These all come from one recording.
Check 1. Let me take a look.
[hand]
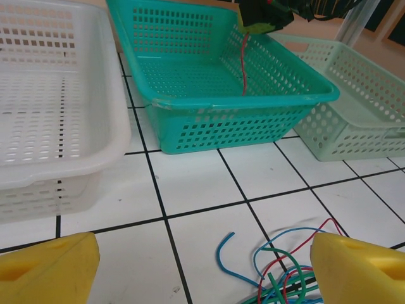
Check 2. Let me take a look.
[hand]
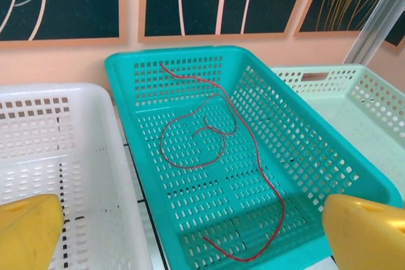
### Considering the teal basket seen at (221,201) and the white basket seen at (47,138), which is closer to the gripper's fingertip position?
The teal basket.

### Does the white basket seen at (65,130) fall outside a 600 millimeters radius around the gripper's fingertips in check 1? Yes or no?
No.

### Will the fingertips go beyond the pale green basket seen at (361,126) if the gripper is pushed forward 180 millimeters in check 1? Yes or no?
No.

